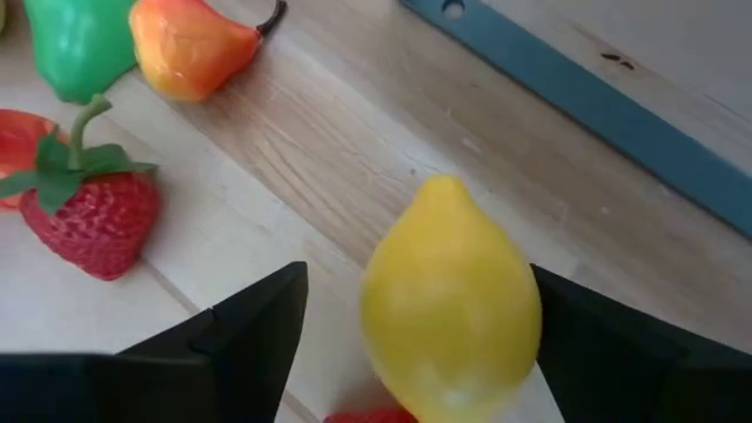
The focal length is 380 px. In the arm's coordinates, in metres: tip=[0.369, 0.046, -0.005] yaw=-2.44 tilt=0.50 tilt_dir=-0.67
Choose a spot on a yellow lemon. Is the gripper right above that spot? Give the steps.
Yellow lemon: pixel (450, 300)
Spot straight below the gripper: (413, 277)
Error right in the picture ≈ 0.007 m
Error up in the picture ≈ -0.004 m
Picture right, in the arm's axes = (cos(yaw), sin(yaw)) = (cos(-2.44), sin(-2.44)) = (-0.764, -0.645)
Picture up, in the arm's axes = (-sin(yaw), cos(yaw)) = (0.645, -0.764)
Move = error right × picture right + error up × picture up = 0.007 × (-0.764, -0.645) + (-0.004) × (0.645, -0.764) = (-0.008, -0.001) m
Target = tip + move = (0.369, 0.046) + (-0.008, -0.001) = (0.361, 0.045) m
Distance to move = √((-0.008)² + (-0.001)²) = 0.008 m
Lined up (within 0.02 m)? 0.008 < 0.02, so yes
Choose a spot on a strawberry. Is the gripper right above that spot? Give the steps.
Strawberry: pixel (89, 199)
Spot straight below the gripper: (413, 277)
Error right in the picture ≈ -0.086 m
Error up in the picture ≈ 0.021 m
Picture right, in the arm's axes = (cos(yaw), sin(yaw)) = (cos(-2.44), sin(-2.44)) = (-0.764, -0.645)
Picture up, in the arm's axes = (-sin(yaw), cos(yaw)) = (0.645, -0.764)
Move = error right × picture right + error up × picture up = -0.086 × (-0.764, -0.645) + 0.021 × (0.645, -0.764) = (0.079, 0.039) m
Target = tip + move = (0.369, 0.046) + (0.079, 0.039) = (0.448, 0.085) m
Distance to move = √(0.079² + 0.039²) = 0.088 m
Lined up (within 0.02 m)? 0.088 ≥ 0.02, so no
